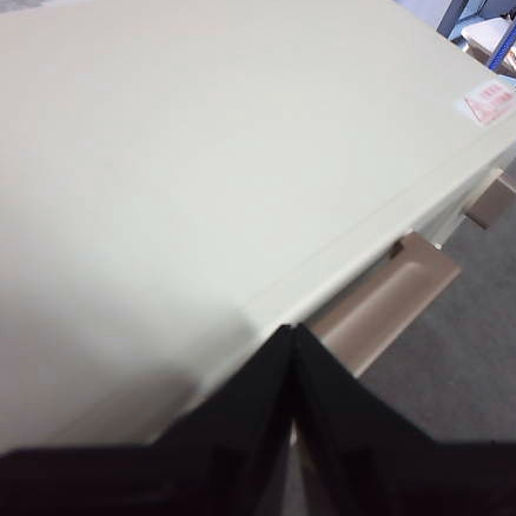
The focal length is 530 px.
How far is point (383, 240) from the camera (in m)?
0.202
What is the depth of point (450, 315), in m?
0.467
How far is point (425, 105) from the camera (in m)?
0.276
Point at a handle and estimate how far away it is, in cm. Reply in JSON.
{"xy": [365, 322], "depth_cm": 18.9}
